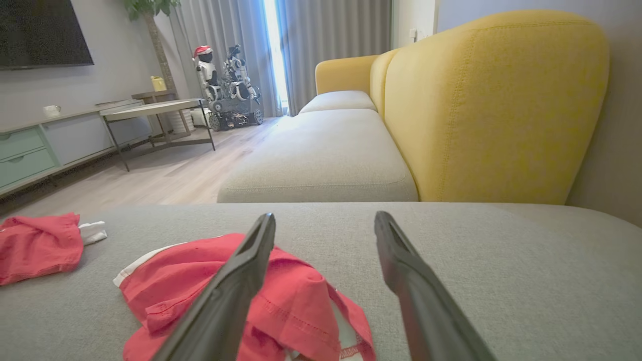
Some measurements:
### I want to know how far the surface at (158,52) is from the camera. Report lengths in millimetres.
2937

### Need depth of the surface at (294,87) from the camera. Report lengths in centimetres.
361.7

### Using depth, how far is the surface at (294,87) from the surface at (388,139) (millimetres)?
3123

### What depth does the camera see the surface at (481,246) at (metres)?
0.317

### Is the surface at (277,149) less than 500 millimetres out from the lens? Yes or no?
No.

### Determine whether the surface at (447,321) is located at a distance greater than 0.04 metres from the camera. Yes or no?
Yes.

